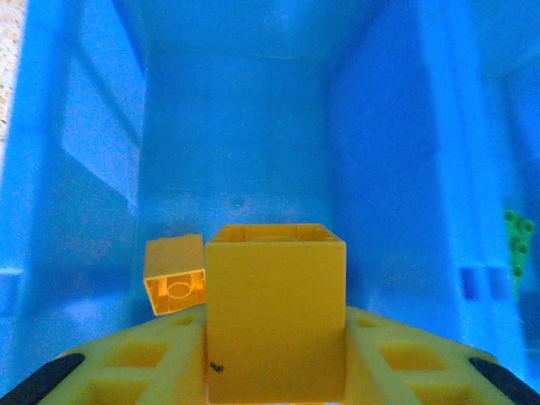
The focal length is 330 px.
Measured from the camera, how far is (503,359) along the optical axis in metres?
0.106

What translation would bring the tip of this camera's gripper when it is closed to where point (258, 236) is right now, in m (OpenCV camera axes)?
(-0.005, -0.023, 0.014)

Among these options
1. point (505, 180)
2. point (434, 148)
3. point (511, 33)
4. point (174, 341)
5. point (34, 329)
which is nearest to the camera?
point (174, 341)

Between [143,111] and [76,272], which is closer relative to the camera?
[76,272]

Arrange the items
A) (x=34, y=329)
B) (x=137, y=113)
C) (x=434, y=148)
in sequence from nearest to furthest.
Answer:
(x=34, y=329), (x=434, y=148), (x=137, y=113)

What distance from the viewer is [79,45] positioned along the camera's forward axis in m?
0.122

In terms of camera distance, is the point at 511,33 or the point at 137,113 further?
the point at 511,33

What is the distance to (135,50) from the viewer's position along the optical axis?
0.190 meters

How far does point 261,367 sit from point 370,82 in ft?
0.495

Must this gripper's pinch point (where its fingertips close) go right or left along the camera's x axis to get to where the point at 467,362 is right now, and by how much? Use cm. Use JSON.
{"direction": "right", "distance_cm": 3.5}

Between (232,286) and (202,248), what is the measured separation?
0.113 m

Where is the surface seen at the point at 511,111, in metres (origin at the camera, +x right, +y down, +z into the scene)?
(0.192, -0.072, 0.257)

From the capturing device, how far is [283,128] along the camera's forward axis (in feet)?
0.742

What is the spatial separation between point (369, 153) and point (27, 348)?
0.160 meters

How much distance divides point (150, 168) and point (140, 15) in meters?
0.091

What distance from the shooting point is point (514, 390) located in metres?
0.053

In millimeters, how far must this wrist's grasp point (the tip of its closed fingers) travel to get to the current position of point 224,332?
22

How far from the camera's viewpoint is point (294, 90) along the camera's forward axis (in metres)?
0.233

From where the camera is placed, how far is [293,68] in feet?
0.772

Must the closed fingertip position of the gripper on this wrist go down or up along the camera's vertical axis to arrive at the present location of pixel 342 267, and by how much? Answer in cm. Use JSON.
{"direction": "up", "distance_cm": 1.9}

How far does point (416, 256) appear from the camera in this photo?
0.130m

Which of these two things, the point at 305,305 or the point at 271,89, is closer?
the point at 305,305

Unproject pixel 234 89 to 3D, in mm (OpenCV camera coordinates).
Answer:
(-24, -77, 226)

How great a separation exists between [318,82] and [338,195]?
3.41 inches

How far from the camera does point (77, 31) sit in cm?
12.0

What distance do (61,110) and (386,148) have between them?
13.4 cm

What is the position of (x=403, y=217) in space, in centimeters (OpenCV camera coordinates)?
(5.7, 0.6, 14.0)
